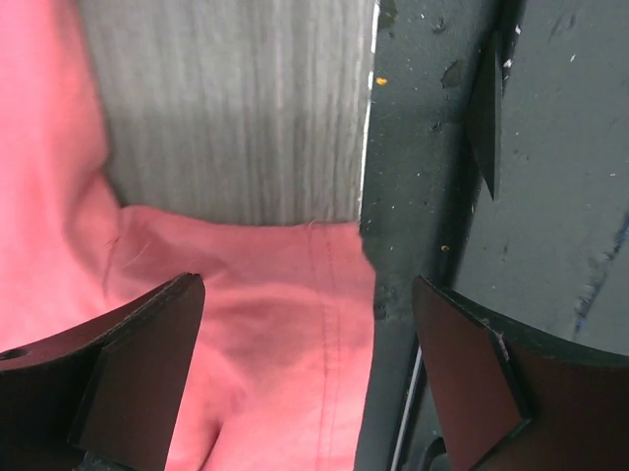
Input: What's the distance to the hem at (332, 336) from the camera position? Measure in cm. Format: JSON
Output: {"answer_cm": 17.1}
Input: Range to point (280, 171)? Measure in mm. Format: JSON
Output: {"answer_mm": 139}
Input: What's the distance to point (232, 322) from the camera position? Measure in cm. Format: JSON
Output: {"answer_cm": 16.4}
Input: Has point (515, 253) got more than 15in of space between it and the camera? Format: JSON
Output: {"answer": false}
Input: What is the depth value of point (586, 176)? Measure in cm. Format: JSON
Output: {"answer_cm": 13.8}
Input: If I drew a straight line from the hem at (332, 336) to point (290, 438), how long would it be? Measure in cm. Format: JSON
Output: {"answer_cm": 6.8}
